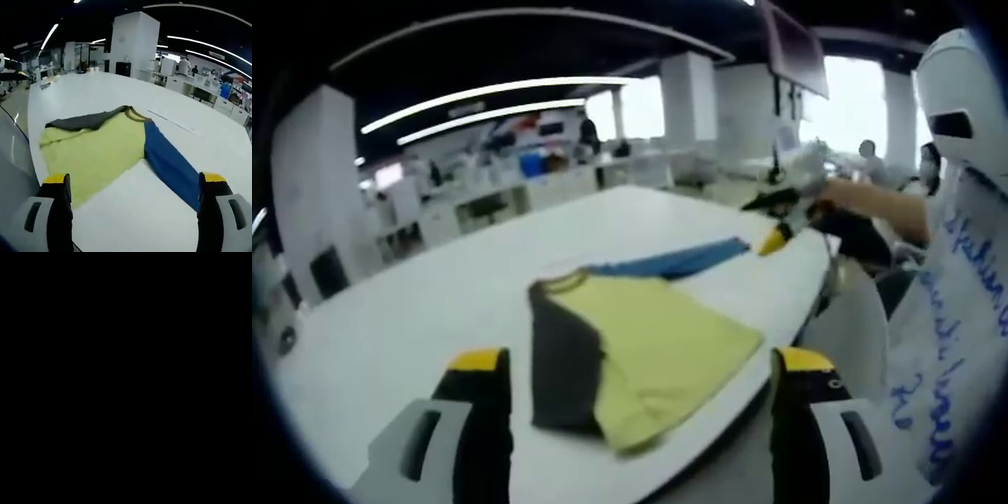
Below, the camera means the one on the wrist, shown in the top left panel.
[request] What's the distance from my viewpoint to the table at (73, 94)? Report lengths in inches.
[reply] About 28.0 in.
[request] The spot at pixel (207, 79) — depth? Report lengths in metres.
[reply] About 1.687 m.
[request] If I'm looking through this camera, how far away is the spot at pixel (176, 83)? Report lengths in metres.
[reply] About 2.115 m.
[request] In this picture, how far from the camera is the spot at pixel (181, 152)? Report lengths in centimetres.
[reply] About 34.3 cm.
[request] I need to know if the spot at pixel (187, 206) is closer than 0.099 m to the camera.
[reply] No.
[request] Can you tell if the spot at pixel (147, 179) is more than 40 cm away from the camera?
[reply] No.
